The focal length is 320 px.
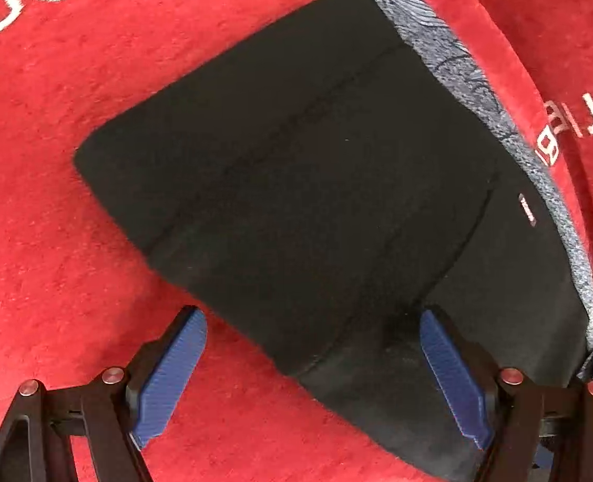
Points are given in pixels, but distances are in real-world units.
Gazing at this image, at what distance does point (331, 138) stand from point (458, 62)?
0.11 m

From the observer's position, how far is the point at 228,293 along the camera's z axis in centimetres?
11.0

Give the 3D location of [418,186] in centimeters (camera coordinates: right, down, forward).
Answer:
(5.6, -2.5, 14.1)

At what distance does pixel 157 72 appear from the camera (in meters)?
0.10

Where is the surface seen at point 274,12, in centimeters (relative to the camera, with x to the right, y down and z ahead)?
(-1.1, -10.4, 12.2)

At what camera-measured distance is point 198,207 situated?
10.7 centimetres

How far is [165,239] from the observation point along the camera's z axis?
0.10 m

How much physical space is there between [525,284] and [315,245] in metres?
0.14

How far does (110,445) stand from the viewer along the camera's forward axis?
50 mm

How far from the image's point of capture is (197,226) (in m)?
0.10

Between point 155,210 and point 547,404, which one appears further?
point 155,210

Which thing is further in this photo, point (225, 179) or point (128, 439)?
point (225, 179)

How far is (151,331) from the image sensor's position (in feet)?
0.39

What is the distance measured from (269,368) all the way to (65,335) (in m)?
0.09

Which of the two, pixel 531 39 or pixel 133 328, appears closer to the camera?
pixel 133 328

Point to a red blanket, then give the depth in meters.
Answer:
(100, 21), 0.089 meters

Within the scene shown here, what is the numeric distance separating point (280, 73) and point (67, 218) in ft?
0.33

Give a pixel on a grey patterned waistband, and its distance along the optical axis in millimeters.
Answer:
(457,63), 153 millimeters

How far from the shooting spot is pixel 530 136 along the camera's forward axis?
20.6cm
